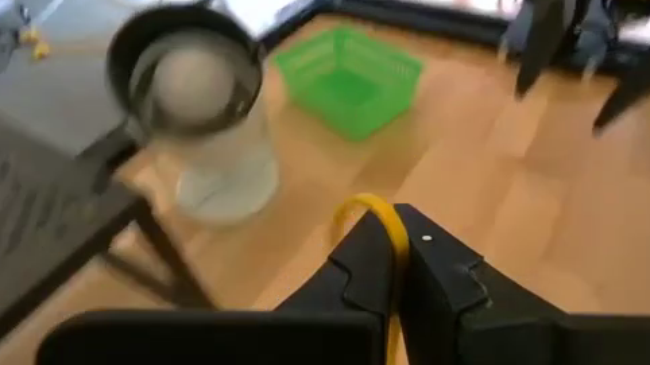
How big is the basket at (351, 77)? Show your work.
True size ≈ 15.9 cm
Edge pixels: (292, 47), (404, 111)
Size in pixels = sqrt((404 - 292)^2 + (111 - 47)^2) = 129 px
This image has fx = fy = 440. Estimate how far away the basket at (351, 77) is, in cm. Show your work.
Depth = focal length * true size / size in pixels = 440 * 15.9 / 129 = 54.2 cm
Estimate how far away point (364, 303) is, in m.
0.060
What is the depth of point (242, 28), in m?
0.325
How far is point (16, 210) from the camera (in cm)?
23.3
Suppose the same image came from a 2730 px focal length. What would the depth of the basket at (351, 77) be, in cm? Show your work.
Depth = focal length * true size / size in pixels = 2730 * 15.9 / 129 = 336.5 cm
